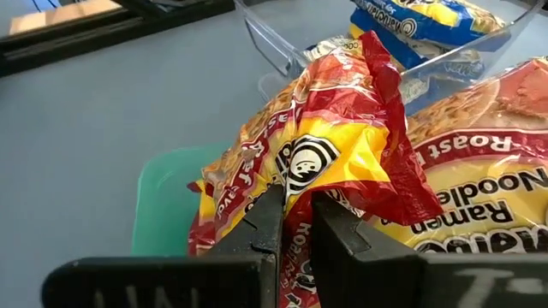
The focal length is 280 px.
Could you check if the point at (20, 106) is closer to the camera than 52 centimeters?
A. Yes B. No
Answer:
A. Yes
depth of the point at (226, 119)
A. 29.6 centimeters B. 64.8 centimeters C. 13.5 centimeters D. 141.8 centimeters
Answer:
A. 29.6 centimeters
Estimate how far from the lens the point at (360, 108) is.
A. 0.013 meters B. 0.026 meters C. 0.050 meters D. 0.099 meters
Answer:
D. 0.099 meters
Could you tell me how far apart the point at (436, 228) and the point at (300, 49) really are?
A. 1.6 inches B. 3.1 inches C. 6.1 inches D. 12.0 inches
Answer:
D. 12.0 inches
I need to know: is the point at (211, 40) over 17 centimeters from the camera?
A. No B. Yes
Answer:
B. Yes
